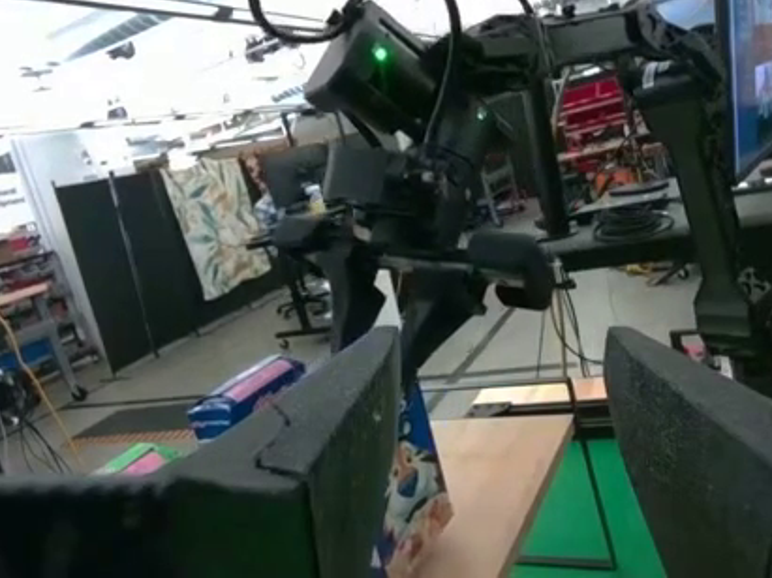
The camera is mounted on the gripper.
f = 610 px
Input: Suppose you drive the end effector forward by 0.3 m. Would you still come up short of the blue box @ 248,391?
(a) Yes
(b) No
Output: b
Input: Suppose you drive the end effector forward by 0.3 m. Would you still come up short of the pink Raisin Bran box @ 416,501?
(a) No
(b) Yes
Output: a
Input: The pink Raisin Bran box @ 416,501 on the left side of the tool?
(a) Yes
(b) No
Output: a
